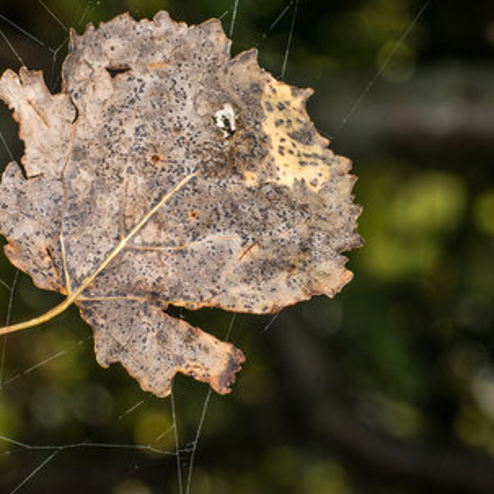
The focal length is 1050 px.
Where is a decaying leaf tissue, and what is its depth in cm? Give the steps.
Location: (170, 193)
Edges: (23, 69), (291, 304)
Apparent size = √((291 - 23)² + (304 - 69)²) = 356 px
Actual size ≈ 4.8 cm
Distance from the camera = focal length × actual size / apparent size = 1050 × 4.8 / 356 = 14.2 cm
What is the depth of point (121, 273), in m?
0.145
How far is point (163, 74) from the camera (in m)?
0.142
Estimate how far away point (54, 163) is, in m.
0.143
